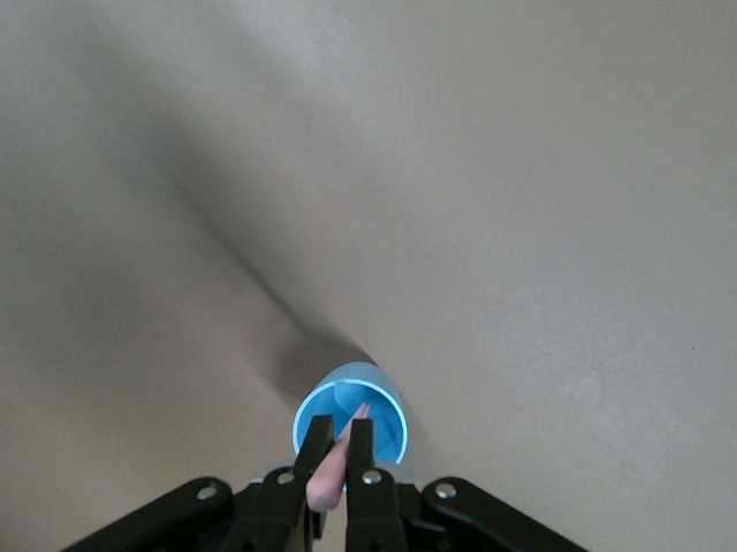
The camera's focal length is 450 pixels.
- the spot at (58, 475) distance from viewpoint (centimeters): 42.6
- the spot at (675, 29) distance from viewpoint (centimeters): 37.5
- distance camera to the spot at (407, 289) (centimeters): 39.8
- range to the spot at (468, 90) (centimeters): 38.7
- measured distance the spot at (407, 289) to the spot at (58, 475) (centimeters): 38.1
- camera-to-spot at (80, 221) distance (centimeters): 40.9
